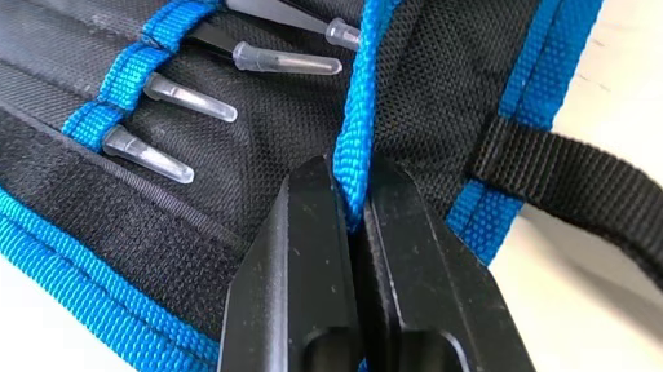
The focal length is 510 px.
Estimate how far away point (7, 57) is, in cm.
12.8
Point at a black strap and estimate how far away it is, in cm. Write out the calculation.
Pixel: (601, 198)
Opposite edges: (592, 232), (634, 167)
Span in the image = √((634 - 592)² + (232 - 167)²) = 77 px
Real span ≈ 1.4 cm
Depth = focal length × real span / span in the image = 510 × 1.4 / 77 = 9.3 cm
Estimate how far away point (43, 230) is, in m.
0.106
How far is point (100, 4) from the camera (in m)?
0.133
